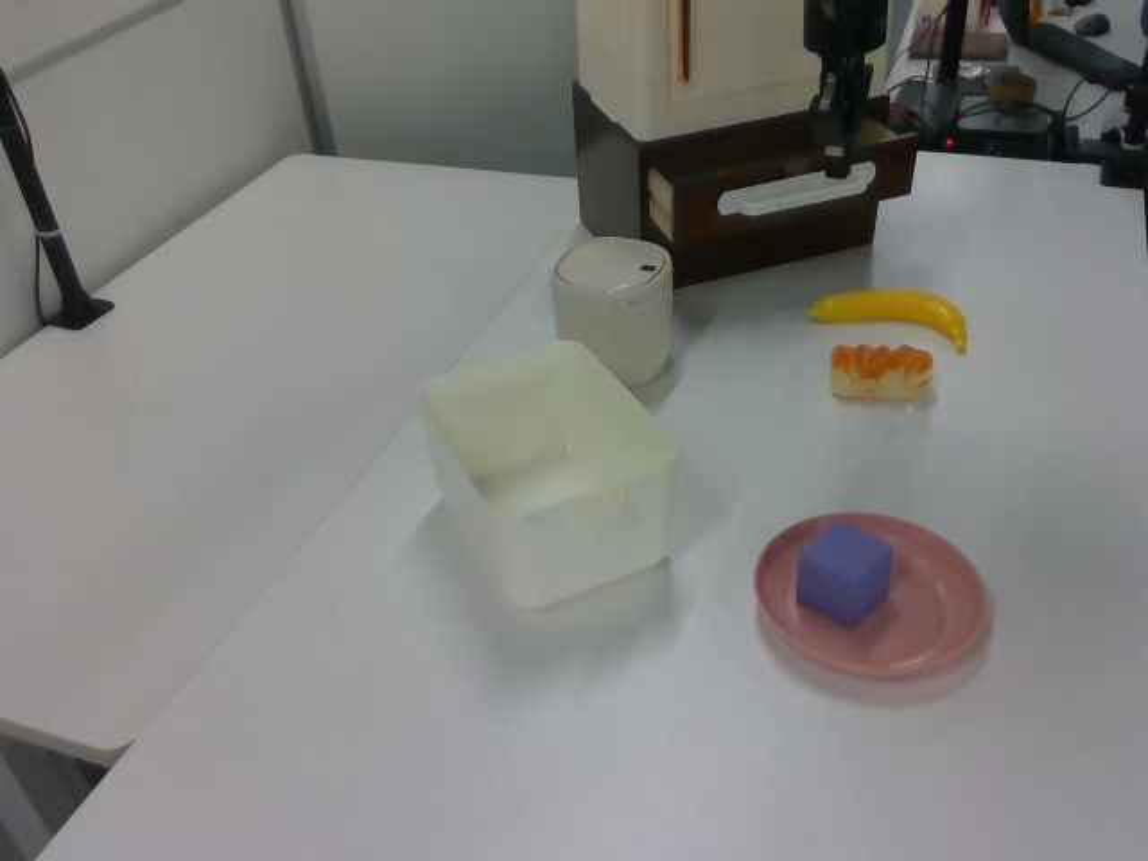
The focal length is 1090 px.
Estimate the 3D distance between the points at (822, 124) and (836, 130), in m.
0.014
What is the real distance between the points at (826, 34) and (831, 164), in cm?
13.4
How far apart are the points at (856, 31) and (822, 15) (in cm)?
3.4
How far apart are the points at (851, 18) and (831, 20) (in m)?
0.017
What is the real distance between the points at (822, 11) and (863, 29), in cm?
4.0
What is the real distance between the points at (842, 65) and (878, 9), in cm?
5.4
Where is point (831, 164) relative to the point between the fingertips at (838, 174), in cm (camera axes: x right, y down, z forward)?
-1.1, -0.7, -1.7
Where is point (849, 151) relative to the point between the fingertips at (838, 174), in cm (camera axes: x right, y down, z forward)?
0.4, -1.7, -2.6
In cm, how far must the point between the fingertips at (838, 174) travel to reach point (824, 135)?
6.0
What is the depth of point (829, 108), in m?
0.998
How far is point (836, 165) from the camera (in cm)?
107.8
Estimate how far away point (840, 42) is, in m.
0.983
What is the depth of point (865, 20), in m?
0.971
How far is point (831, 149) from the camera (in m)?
1.069
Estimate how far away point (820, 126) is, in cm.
102.4
